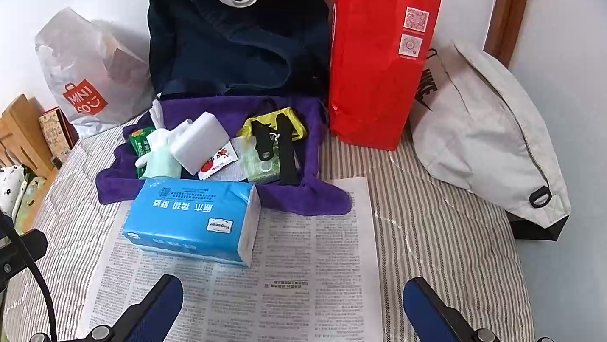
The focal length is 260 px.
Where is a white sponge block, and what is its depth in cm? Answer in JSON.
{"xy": [199, 140], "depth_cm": 34.2}
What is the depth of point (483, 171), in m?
0.273
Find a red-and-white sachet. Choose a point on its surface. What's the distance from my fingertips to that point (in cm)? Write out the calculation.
Where the fingertips would meet: pixel (295, 274), depth ~ 12.9 cm
Red-and-white sachet: pixel (215, 162), depth ~ 36.1 cm
Ahead = object depth - fingertip depth = 36.1 - 12.9 = 23.2 cm
Right of the fingertips ~ -11.3 cm
Down from the fingertips ~ -9.3 cm
Total distance = sqrt(ahead**2 + right**2 + down**2) = sqrt(23.2**2 + (-11.3)**2 + (-9.3)**2) = 27.4 cm
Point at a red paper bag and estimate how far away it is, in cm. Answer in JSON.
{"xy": [377, 54], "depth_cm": 27.4}
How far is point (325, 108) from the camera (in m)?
0.420
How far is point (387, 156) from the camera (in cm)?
39.4
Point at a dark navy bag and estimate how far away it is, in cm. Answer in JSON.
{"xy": [237, 15], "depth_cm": 34.9}
